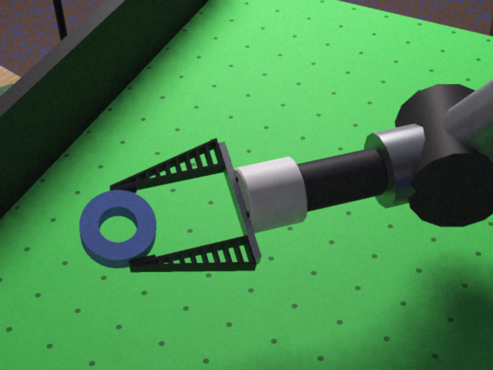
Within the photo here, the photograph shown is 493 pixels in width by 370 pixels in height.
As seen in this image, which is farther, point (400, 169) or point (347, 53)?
point (347, 53)

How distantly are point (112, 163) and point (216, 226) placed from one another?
0.501 ft

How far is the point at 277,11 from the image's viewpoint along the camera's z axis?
1243mm

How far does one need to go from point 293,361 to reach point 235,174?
17.2 centimetres

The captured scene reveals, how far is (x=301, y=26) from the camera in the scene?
1217 mm

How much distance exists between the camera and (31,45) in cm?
264.4

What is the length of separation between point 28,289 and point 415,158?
383mm

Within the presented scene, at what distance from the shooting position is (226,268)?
0.785m

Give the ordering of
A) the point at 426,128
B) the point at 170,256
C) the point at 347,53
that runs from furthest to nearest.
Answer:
the point at 347,53 > the point at 426,128 > the point at 170,256

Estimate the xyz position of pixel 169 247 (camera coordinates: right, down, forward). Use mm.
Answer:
(-76, 62, 934)

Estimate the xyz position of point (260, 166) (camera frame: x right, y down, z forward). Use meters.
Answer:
(0.012, -0.016, 0.804)

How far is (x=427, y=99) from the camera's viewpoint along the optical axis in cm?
85.5

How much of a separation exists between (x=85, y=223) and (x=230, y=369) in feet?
0.596

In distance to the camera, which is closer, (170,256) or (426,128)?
(170,256)

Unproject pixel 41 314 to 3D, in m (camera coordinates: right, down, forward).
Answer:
(-0.190, 0.120, 0.875)

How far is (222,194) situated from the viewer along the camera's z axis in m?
0.988

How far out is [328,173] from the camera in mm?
810

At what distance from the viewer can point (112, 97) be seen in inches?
43.56

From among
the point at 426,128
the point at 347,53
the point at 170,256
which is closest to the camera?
the point at 170,256

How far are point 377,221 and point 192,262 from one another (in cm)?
24.8

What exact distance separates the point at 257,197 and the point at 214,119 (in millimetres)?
311

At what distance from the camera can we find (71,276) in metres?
0.909
